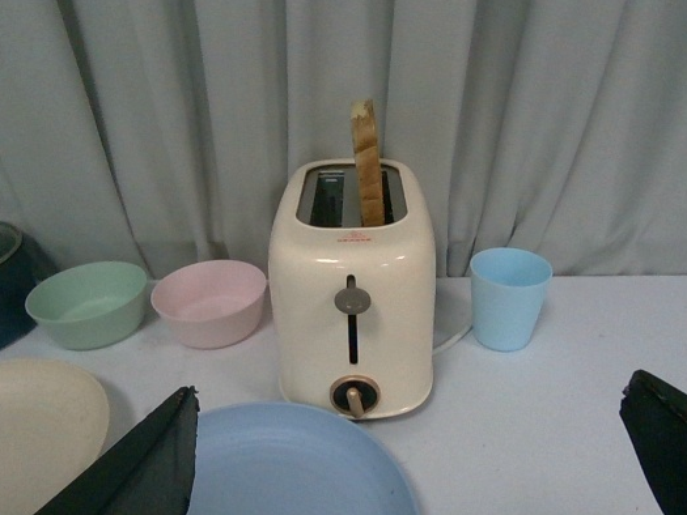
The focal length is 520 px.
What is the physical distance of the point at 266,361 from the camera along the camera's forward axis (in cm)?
50.5

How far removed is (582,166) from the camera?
534mm

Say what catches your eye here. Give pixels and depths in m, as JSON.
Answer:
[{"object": "cream plate", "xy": [0, 455], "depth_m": 0.404}, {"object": "light blue plate", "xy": [296, 494], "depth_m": 0.368}]

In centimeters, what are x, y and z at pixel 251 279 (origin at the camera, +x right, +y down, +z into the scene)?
(-10.1, 2.4, 57.6)

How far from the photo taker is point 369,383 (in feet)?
1.29

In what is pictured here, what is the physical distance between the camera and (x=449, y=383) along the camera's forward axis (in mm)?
470

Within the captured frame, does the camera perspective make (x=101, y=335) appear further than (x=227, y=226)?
No

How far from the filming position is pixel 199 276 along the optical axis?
22.85 inches

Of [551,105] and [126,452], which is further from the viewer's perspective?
[551,105]

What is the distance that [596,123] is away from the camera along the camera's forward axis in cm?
50.8

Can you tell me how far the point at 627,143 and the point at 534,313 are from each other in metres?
0.20

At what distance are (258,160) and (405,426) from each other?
0.957 feet

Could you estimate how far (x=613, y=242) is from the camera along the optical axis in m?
0.59

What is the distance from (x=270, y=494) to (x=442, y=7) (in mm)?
409

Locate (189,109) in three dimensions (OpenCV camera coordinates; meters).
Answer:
(-0.148, -0.142, 0.504)

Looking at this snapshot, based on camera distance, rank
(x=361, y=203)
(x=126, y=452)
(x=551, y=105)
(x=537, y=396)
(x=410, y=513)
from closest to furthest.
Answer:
(x=126, y=452)
(x=410, y=513)
(x=361, y=203)
(x=537, y=396)
(x=551, y=105)

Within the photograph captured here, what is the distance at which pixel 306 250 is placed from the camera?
0.37 m

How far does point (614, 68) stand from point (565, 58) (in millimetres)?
53
